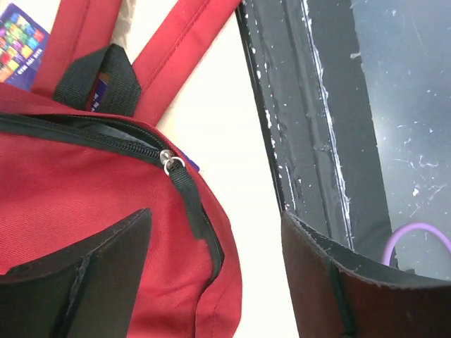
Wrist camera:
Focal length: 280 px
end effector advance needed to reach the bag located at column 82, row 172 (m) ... 0.044
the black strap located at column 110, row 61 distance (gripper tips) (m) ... 0.156
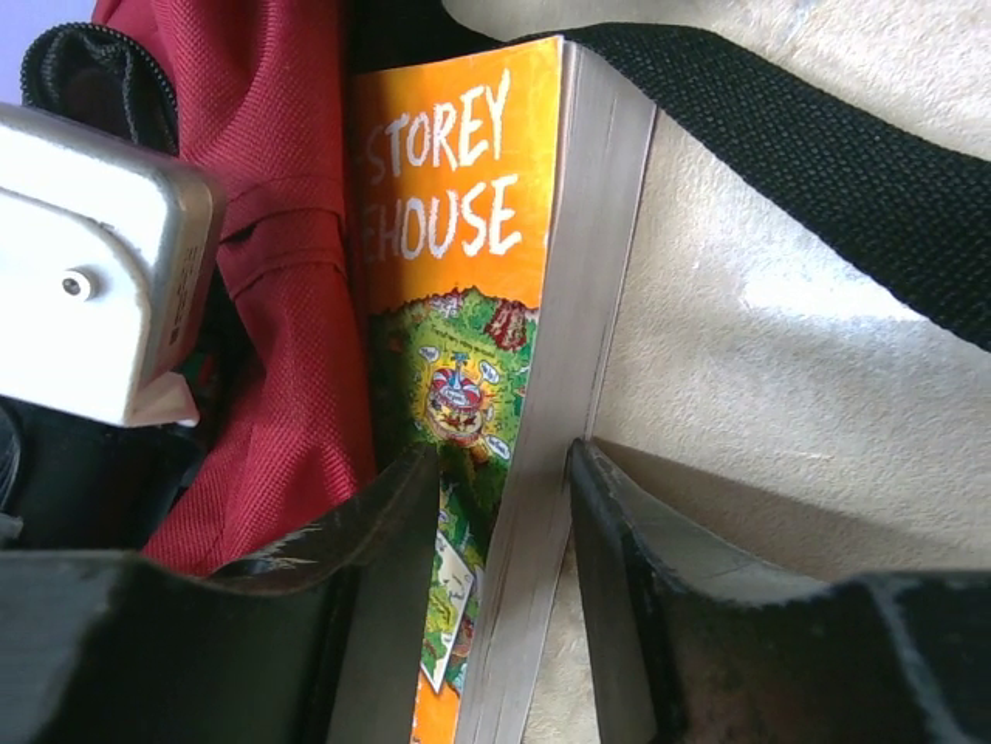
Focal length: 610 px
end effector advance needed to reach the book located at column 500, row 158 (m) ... 0.034
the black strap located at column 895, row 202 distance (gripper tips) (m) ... 0.095
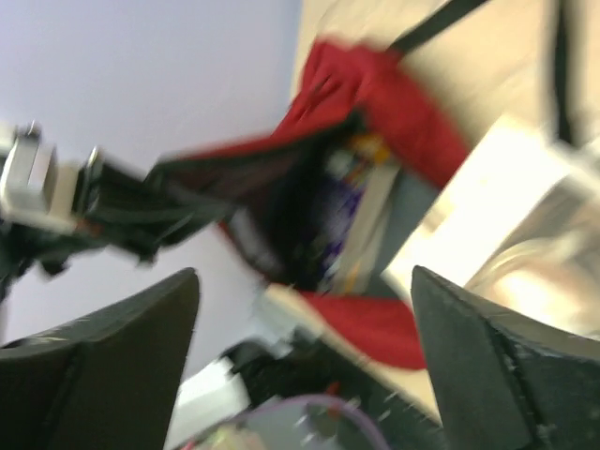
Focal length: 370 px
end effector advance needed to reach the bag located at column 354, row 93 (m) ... 0.293
